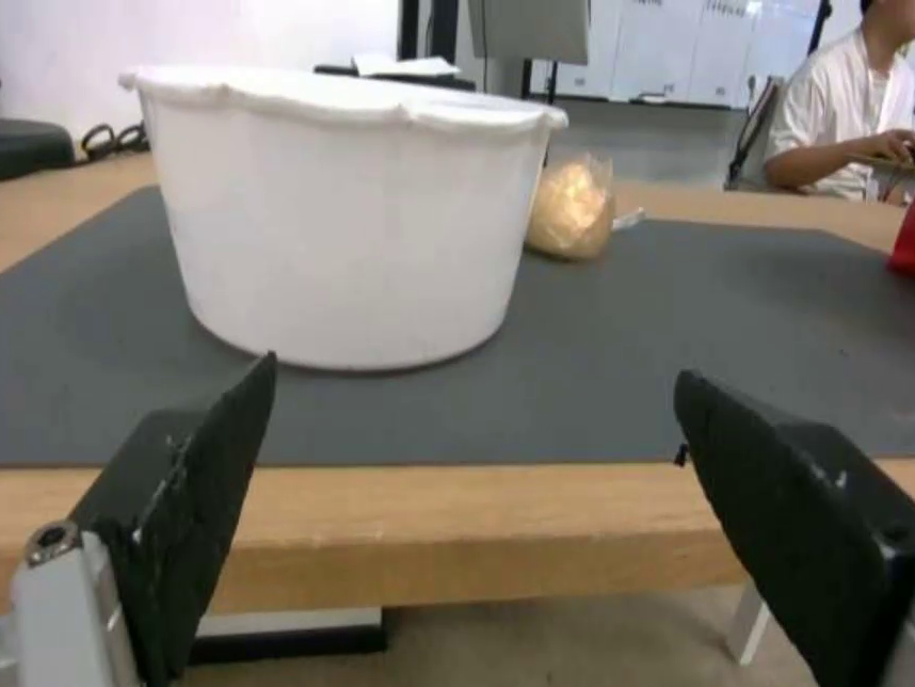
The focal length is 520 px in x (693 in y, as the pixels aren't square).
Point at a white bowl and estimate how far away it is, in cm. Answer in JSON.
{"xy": [347, 211], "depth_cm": 22.5}
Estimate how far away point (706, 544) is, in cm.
20.9
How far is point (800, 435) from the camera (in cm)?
9.3
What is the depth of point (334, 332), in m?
0.257
